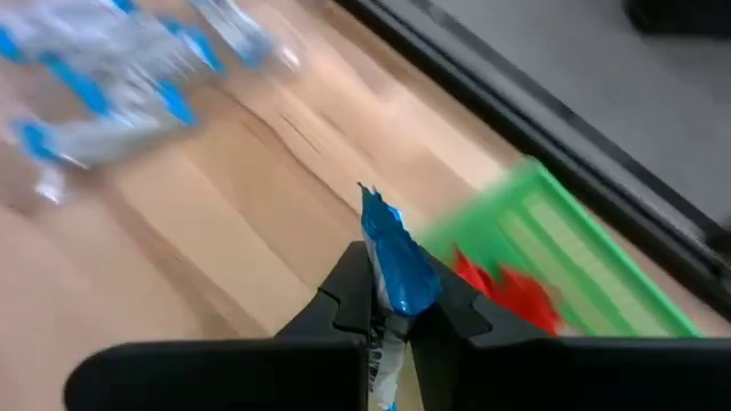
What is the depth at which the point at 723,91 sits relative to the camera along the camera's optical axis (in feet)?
5.19

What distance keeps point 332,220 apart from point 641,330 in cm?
18.0

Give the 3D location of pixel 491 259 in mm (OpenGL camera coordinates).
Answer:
(81, -36, -234)

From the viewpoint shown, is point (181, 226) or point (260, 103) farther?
point (260, 103)

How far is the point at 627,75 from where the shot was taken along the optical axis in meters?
1.54

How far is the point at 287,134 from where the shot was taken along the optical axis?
0.26m

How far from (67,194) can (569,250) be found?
297mm

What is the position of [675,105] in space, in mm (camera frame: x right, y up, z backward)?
(1283, 403, -1509)

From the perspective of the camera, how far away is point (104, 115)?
0.767 feet

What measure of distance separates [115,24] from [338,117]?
6.96 inches

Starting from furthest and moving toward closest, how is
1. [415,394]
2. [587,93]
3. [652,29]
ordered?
[652,29]
[587,93]
[415,394]

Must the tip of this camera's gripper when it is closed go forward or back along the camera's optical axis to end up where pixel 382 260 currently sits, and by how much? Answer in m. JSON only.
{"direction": "back", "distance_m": 0.032}

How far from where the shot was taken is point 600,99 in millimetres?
1462

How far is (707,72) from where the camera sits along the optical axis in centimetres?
162.3

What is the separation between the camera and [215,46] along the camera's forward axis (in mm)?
274

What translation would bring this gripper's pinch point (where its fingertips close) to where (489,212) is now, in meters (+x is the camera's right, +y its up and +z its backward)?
(0.061, 0.013, -0.101)

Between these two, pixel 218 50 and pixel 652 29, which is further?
pixel 652 29

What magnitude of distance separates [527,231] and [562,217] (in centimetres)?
2.6

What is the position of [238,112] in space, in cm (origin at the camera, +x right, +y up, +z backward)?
(-9.0, 6.5, -26.4)

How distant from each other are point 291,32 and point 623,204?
0.28m

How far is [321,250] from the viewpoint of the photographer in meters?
0.23

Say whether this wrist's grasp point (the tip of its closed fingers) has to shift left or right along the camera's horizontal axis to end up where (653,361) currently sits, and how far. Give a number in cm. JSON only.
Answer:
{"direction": "right", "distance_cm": 1.7}

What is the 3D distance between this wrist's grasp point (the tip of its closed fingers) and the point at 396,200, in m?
0.14

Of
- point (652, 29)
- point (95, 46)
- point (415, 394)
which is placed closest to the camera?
point (415, 394)

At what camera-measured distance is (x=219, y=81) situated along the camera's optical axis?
0.27m

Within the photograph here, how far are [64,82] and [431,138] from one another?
0.26 meters

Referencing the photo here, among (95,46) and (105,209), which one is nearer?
(105,209)
